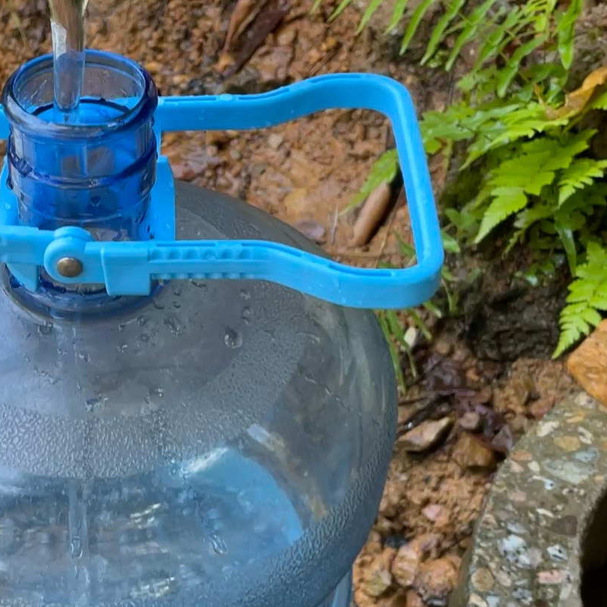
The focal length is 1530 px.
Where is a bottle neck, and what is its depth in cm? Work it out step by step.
Position in the image: (83, 163)
Opposite edges: (76, 312), (89, 51)
Apparent span = √((89 - 76)² + (312 - 51)²) = 261 px
Actual span ≈ 8.8 cm
Depth = focal length · actual span / apparent span = 1530 · 8.8 / 261 = 51.6 cm
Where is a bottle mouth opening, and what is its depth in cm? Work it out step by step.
Position in the image: (97, 103)
Opposite edges: (2, 104), (156, 93)
Apparent span = √((156 - 2)² + (104 - 93)²) = 154 px
Actual span ≈ 5.4 cm
Depth = focal length · actual span / apparent span = 1530 · 5.4 / 154 = 53.6 cm
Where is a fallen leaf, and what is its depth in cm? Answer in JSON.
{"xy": [584, 92], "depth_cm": 83.7}
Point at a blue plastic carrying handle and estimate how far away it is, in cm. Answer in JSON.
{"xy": [76, 241], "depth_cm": 48.5}
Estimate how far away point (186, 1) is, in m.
1.171
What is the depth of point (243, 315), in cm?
58.7
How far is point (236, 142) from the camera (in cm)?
110.4
